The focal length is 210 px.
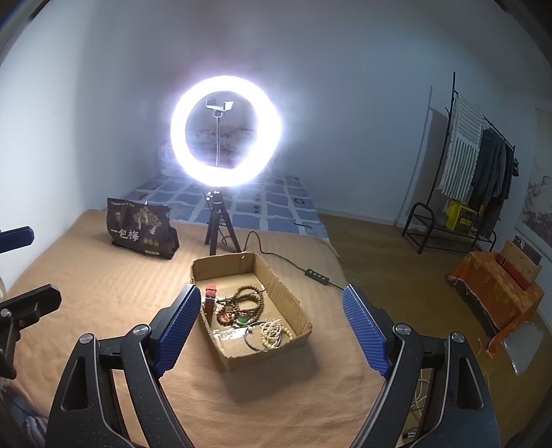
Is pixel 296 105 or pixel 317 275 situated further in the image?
pixel 296 105

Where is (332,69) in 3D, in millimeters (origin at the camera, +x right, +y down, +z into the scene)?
(485, -1285, 1304)

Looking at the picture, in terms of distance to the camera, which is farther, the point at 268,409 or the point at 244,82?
the point at 244,82

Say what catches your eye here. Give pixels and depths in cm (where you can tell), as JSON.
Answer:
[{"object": "small tripod", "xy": [214, 230], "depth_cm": 52.8}, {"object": "dark bangle", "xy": [253, 340]}, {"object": "shallow cardboard box", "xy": [293, 306], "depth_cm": 40.1}, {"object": "red watch", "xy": [210, 293], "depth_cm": 38.1}, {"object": "white bead string", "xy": [272, 332]}, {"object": "dark snack bag", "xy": [141, 228], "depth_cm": 51.1}]

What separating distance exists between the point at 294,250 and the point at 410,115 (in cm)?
180.8

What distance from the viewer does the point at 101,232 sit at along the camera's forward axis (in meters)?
0.563

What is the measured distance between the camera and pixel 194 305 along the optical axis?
0.332ft

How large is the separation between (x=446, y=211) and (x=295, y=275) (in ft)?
6.315

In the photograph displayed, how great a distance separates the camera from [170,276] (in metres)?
0.479

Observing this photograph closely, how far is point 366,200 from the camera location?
186.9cm

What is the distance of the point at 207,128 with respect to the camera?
3.826 feet

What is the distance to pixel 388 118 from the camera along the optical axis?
4.861 ft

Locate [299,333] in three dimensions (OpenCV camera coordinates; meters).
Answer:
(0.054, 0.201, 0.374)

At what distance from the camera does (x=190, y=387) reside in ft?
0.836

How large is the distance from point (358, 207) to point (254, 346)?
1.834 meters

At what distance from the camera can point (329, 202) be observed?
1.886 m

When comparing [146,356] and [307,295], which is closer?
[146,356]

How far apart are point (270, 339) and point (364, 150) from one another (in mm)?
1762
